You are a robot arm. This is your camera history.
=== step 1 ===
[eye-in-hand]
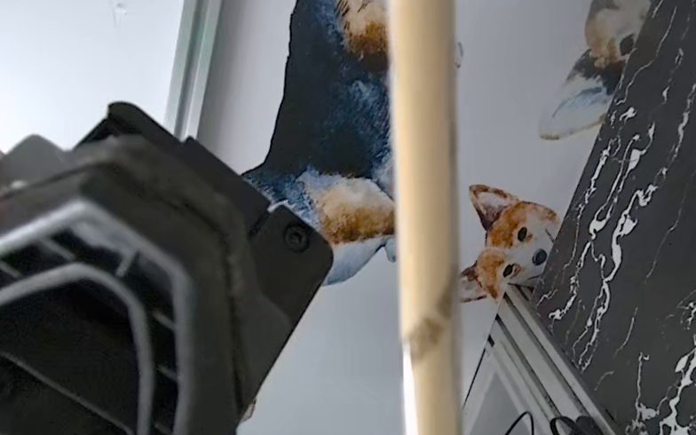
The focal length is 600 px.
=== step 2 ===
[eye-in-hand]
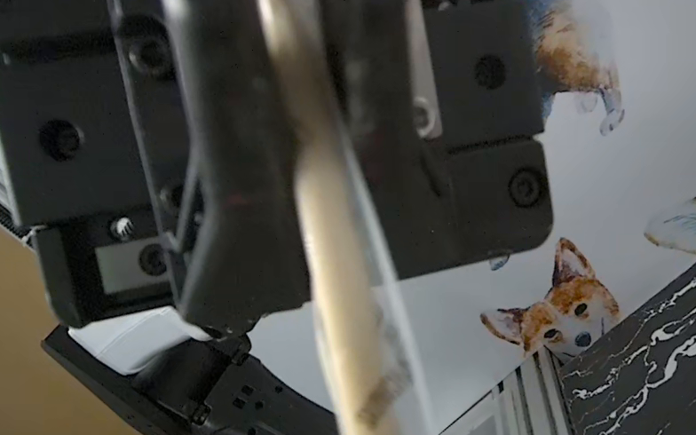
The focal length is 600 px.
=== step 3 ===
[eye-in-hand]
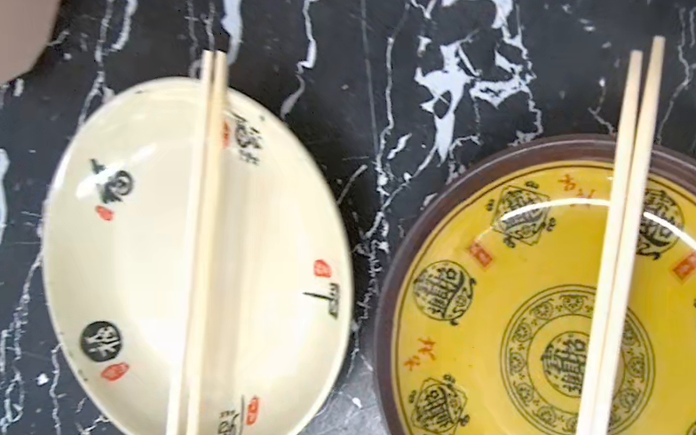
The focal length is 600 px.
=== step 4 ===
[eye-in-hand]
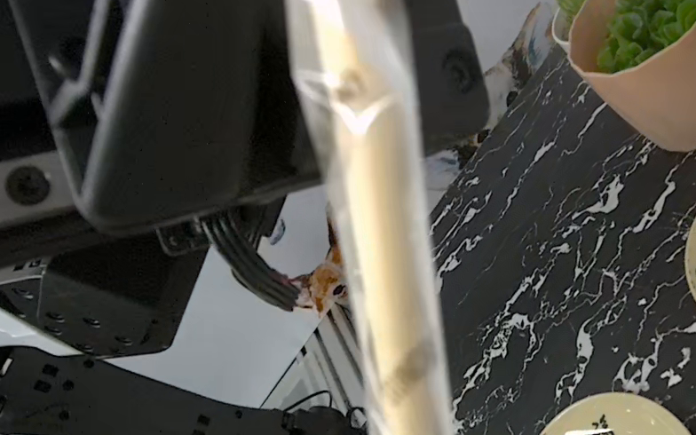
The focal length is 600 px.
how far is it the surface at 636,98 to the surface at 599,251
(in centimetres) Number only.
13.6
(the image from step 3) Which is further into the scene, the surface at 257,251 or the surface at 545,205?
surface at 257,251
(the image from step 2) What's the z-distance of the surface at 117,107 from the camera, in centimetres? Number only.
11.2
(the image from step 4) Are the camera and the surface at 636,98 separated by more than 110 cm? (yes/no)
no
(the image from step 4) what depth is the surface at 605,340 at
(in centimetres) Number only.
46.1
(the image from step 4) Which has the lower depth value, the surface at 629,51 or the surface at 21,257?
surface at 21,257
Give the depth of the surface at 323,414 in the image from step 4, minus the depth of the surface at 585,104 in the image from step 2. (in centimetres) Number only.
-7.9
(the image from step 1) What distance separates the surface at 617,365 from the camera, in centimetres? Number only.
50.8
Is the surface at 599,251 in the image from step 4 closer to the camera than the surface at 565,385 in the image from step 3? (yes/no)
no
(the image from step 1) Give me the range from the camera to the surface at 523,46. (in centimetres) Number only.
60.7
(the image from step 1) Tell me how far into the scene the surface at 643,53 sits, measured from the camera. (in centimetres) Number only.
55.3
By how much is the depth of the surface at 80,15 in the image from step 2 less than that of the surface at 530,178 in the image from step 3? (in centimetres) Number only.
9.1
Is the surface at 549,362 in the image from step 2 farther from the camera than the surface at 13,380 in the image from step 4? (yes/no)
yes
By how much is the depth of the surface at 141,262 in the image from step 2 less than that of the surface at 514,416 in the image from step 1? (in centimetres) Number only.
54.0
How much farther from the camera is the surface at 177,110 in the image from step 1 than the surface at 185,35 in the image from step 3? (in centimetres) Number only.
29.8
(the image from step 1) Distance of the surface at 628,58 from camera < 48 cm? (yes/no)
no
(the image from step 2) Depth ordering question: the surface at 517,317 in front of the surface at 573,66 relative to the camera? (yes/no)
no
